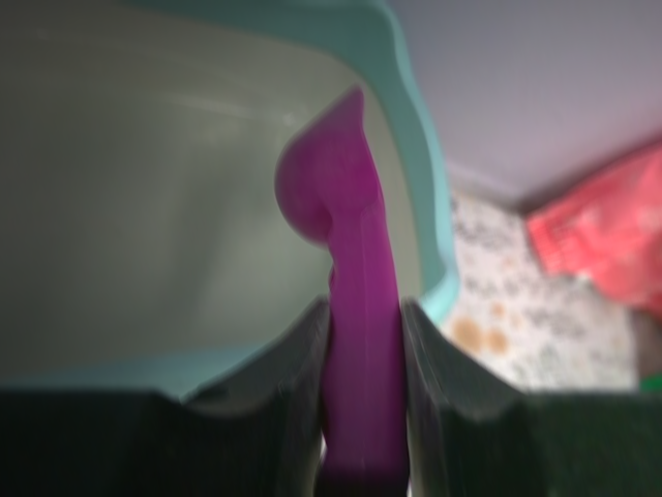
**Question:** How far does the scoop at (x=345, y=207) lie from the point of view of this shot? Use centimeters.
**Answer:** approx. 16.0 cm

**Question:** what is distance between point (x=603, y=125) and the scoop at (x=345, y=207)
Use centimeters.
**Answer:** approx. 41.8 cm

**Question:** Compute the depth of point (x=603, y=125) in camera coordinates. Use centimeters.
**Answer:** approx. 44.4 cm

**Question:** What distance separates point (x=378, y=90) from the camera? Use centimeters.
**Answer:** approx. 40.4 cm

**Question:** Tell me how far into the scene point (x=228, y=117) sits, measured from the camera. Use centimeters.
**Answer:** approx. 45.9 cm

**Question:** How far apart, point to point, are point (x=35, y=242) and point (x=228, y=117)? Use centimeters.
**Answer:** approx. 20.3 cm

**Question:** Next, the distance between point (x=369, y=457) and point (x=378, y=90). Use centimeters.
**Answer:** approx. 36.1 cm

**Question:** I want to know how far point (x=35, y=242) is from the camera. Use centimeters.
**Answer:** approx. 35.4 cm

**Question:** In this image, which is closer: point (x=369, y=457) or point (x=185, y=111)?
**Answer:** point (x=369, y=457)

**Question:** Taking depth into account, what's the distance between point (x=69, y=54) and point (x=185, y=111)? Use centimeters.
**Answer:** approx. 9.8 cm

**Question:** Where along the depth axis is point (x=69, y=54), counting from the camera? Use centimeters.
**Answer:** approx. 38.0 cm

